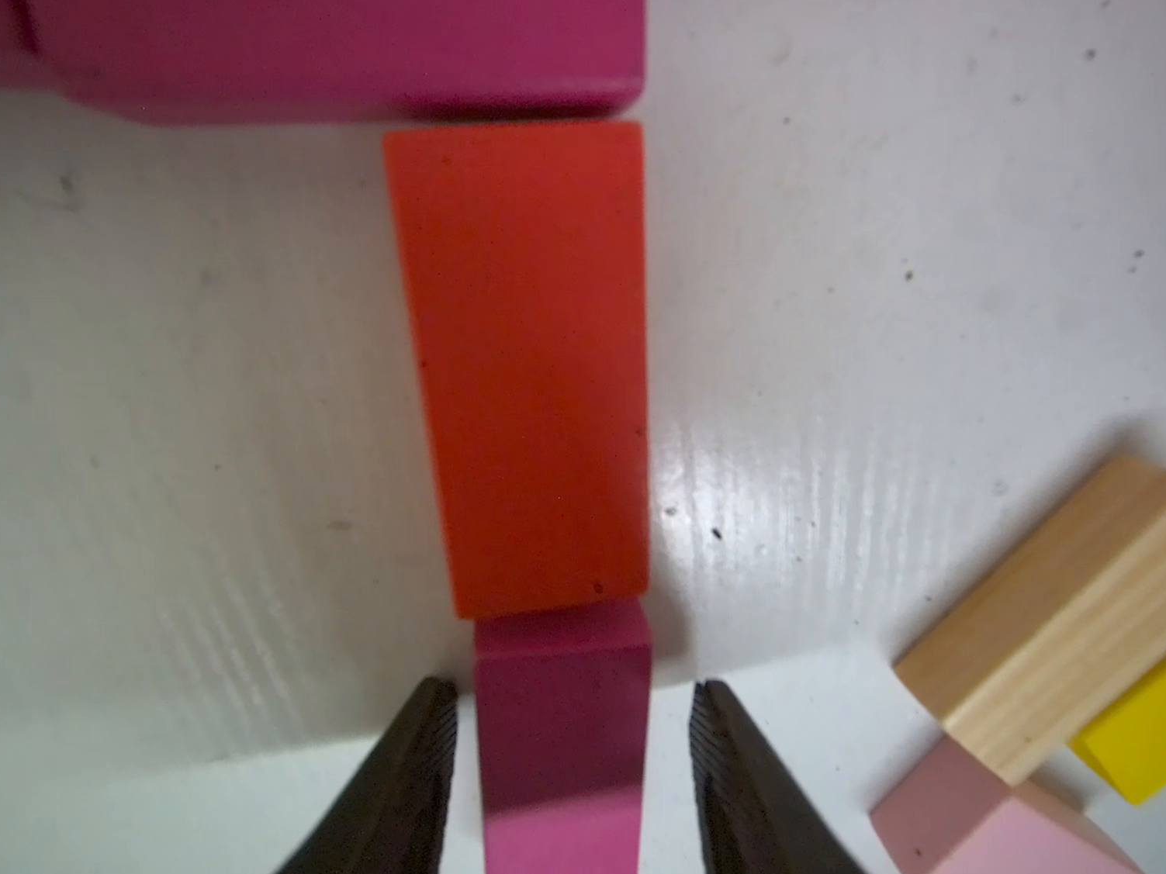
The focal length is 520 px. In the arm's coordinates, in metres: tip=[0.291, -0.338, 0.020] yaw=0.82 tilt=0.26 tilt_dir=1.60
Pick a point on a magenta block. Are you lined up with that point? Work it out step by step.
Magenta block: at (563, 723)
Going straight down, the gripper lands at: (575, 704)
Offset right in the image: about -0.003 m
Offset up in the image: about 0.008 m, ignoring height (the point only appears below the landing spot because of the viewpoint)
Image right, in the arm's axes = (cos(yaw), sin(yaw)) = (cos(0.82), sin(0.82)) = (0.682, 0.731)
Image up, in the arm's axes = (-sin(yaw), cos(yaw)) = (-0.731, 0.682)
Move = offset right * image right + offset up * image up = -0.003 * (0.682, 0.731) + 0.008 * (-0.731, 0.682) = (-0.008, 0.003) m
Target = tip + move = (0.291, -0.338) + (-0.008, 0.003) = (0.283, -0.335) m
Length of the move = sqrt((-0.008)^2 + 0.003^2) = 0.009 m
Lined up (within 0.02 m)? 0.009 < 0.02, so yes
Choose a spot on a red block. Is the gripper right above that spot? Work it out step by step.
Red block: at (526, 368)
Going straight down, the gripper lands at: (575, 704)
Offset right in the image: about -0.008 m
Offset up in the image: about 0.062 m
Image right, in the arm's axes = (cos(yaw), sin(yaw)) = (cos(0.82), sin(0.82)) = (0.682, 0.731)
Image up, in the arm's axes = (-sin(yaw), cos(yaw)) = (-0.731, 0.682)
Move = offset right * image right + offset up * image up = -0.008 * (0.682, 0.731) + 0.062 * (-0.731, 0.682) = (-0.051, 0.036) m
Target = tip + move = (0.291, -0.338) + (-0.051, 0.036) = (0.240, -0.302) m
Length of the move = sqrt((-0.051)^2 + 0.036^2) = 0.062 m
Lined up (within 0.02 m)? 0.062 >= 0.02, so no
